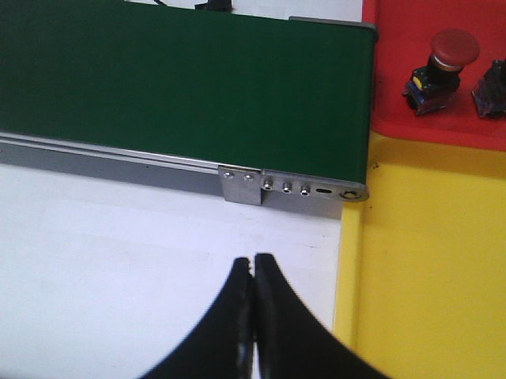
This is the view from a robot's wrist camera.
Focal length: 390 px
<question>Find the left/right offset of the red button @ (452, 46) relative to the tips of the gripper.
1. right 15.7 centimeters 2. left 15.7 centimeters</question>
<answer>1</answer>
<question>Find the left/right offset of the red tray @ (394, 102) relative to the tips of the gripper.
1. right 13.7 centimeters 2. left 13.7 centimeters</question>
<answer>1</answer>
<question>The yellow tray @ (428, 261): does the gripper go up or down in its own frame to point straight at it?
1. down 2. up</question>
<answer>1</answer>
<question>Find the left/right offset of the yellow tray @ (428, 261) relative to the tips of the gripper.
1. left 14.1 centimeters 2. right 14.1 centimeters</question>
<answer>2</answer>
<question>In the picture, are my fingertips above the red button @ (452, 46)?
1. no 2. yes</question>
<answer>1</answer>
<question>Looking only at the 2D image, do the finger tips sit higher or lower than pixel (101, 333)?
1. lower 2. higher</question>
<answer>2</answer>
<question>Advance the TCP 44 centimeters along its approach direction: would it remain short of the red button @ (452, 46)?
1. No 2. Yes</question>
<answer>1</answer>
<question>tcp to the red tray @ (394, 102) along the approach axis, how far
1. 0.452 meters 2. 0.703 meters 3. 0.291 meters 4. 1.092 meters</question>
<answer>3</answer>
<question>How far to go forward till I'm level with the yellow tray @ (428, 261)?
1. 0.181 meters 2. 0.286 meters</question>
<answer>1</answer>
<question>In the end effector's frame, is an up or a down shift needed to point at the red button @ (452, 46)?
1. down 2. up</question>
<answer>2</answer>
